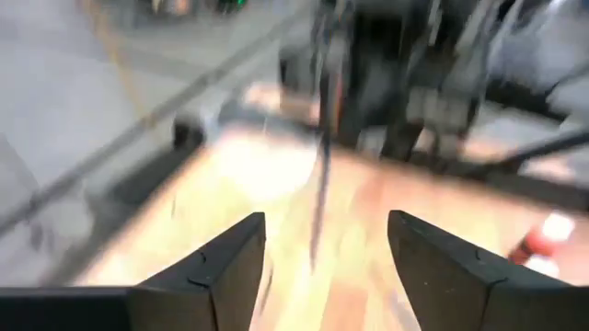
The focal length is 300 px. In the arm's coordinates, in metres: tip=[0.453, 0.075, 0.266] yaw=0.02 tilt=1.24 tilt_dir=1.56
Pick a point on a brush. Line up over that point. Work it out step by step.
Brush: pixel (324, 175)
Going straight down, the gripper lands: below the image
Gap right in the image ≈ 0.064 m
Gap up in the image ≈ 0.331 m
Image right, in the arm's axes = (cos(yaw), sin(yaw)) = (cos(0.02), sin(0.02)) = (1.000, 0.020)
Image up, in the arm's axes = (-sin(yaw), cos(yaw)) = (-0.020, 1.000)
Move = gap right × image right + gap up × image up = 0.064 × (1.000, 0.020) + 0.331 × (-0.020, 1.000) = (0.057, 0.332) m
New position = tip + move = (0.453, 0.075) + (0.057, 0.332) = (0.510, 0.407) m
Distance to move = √(0.057² + 0.332²) = 0.337 m
Lined up to begin with (within 0.02 m)? 0.337 ≥ 0.02, so no
